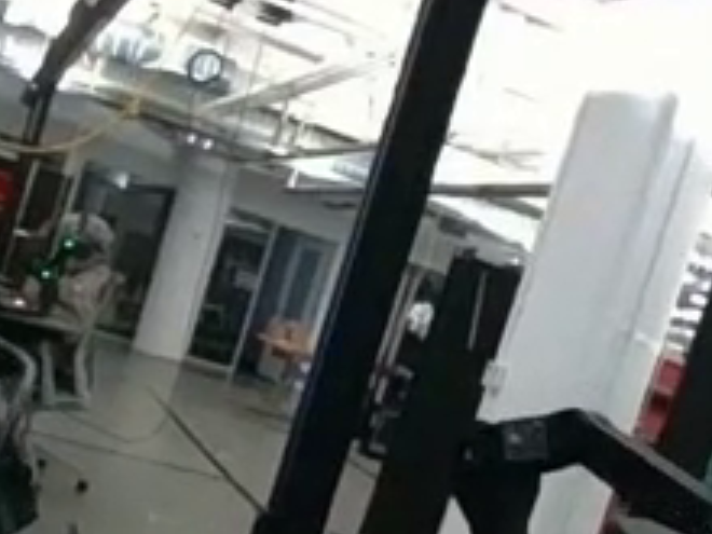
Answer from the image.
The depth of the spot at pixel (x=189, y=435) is 18 ft.
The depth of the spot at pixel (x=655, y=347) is 15 ft.
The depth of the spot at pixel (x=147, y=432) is 17 ft.
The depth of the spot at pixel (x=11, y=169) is 13 ft.
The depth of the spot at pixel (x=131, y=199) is 20 ft.
